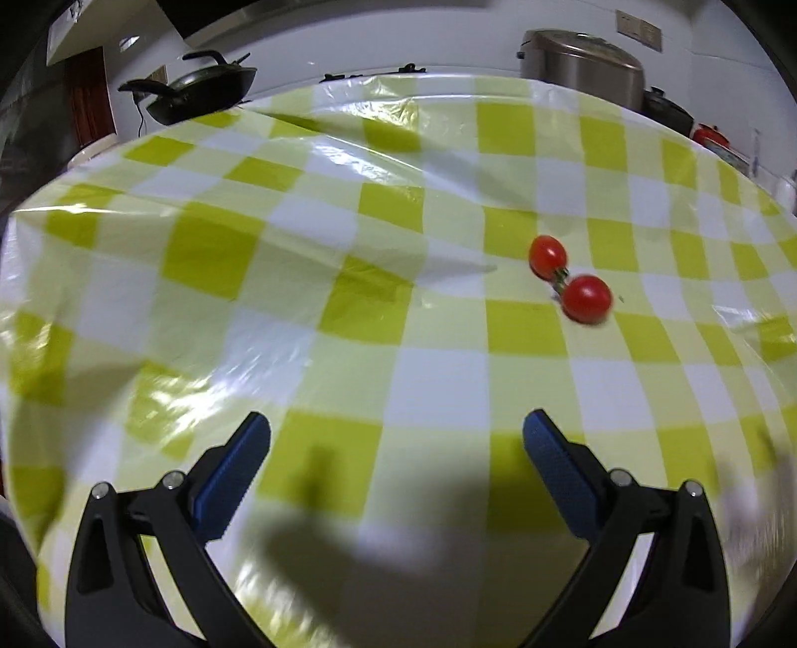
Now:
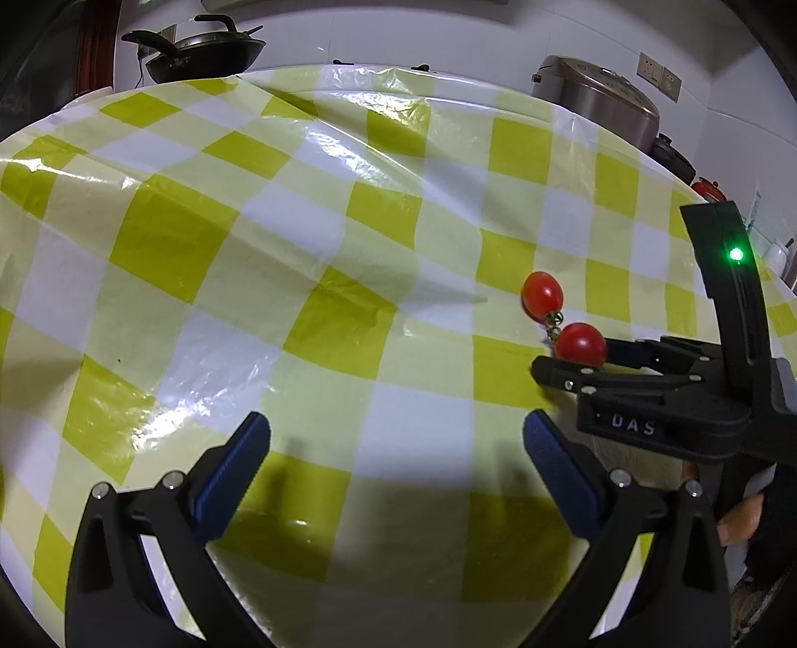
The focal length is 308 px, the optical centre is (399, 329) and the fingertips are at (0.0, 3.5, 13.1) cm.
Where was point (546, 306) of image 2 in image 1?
[551, 265]
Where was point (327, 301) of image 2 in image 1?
[350, 284]
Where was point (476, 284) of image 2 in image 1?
[485, 255]
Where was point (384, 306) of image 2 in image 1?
[401, 283]
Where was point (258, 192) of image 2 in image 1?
[278, 203]
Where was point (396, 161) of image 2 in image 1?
[396, 158]
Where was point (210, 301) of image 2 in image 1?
[250, 297]
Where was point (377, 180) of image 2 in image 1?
[382, 178]
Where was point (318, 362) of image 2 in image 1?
[349, 338]
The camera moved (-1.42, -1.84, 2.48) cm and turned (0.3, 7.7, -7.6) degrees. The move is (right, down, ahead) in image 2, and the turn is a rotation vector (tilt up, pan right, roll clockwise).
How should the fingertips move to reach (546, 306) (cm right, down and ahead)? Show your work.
In image 1: (551, 265)
Lens distortion: too large to triangulate
Estimated depth ≈ 22.1 cm
Right of the camera ≈ 11.5 cm
Down from the camera ≈ -1.8 cm
Offset = (right, down, depth) - fingertips = (11.5, -1.8, 22.1) - (0.0, 3.5, 13.1) = (11.5, -5.3, 9.0) cm
Would the fingertips close on that exact spot? no
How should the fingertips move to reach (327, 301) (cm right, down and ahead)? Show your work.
In image 1: (350, 284)
Lens distortion: small
Without the rotation = (350, 284) rotated by (-0.3, -7.7, 7.6) degrees = (313, 275)
Parallax in y = 275 - 301 = -26 px
Pixels from centre = 275 - 329 = -54 px
Depth = (focal length · move down - pixels from centre · move ahead) / parallax = (308 · (-1.84) - (-54) · 2.48) / (-26) = (-566.72 - (-133.92)) / (-26) = -432.8 / (-26) = 16.6 cm
Right of the camera = (x - centre x) · depth / focal length = (327 - 399) · 16.6 / 308 = -3.9 cm
Down from the camera = (y - centre y) · depth / focal length = (301 - 329) · 16.6 / 308 = -1.5 cm
Offset = (right, down, depth) - fingertips = (-3.9, -1.5, 16.6) - (0.0, 3.5, 13.1) = (-3.9, -5.0, 3.5) cm
Would the fingertips close on that exact spot? no
